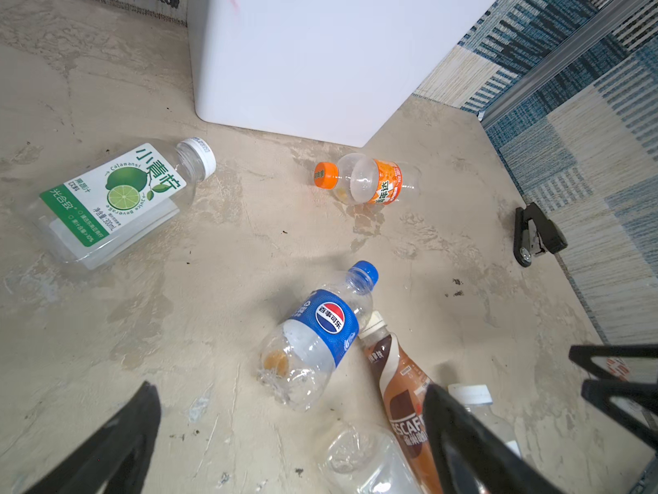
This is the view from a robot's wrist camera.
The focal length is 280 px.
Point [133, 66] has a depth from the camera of 29.7 centimetres.
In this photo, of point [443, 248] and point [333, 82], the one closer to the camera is point [333, 82].
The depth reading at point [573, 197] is 68.7 centimetres.
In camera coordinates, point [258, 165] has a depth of 33.9 centimetres.
